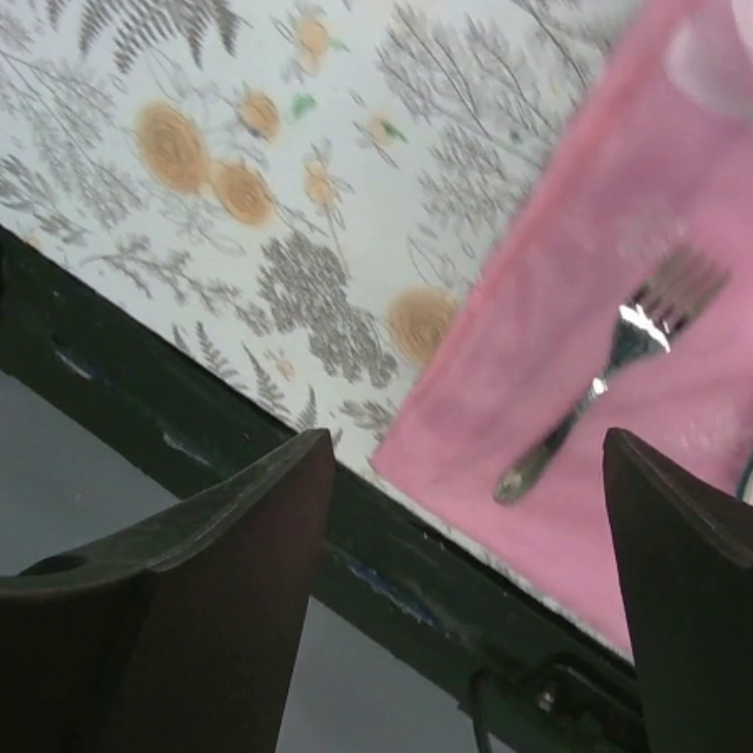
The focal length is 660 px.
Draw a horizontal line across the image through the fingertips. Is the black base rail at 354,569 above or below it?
Below
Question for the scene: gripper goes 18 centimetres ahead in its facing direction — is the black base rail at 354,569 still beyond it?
Nope
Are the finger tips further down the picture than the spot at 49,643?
Nope
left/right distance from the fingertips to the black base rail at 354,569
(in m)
left by 0.07
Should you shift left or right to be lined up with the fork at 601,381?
right
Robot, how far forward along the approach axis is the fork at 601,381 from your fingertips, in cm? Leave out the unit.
8
